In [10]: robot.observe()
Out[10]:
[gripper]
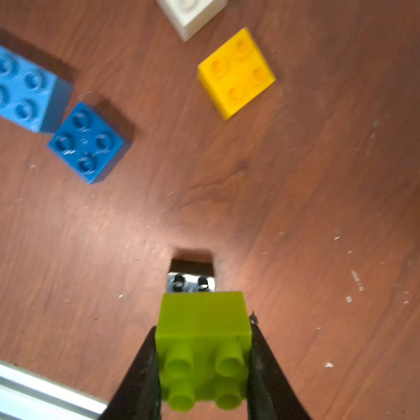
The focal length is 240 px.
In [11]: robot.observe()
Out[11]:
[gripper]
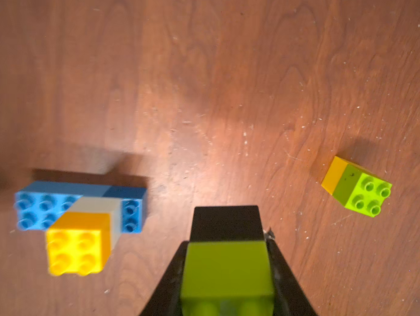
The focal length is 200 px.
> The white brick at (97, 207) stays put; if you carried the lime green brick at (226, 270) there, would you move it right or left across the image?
Left
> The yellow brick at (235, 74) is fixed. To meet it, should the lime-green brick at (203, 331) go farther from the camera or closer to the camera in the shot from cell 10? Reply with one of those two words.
Farther
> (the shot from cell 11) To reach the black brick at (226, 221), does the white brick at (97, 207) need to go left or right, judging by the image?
Right
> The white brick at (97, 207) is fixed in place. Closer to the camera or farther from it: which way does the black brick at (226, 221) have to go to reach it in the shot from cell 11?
Farther
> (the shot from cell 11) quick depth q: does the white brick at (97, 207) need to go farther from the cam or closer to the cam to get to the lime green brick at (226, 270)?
Closer
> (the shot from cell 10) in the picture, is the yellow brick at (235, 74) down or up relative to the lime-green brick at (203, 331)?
Up
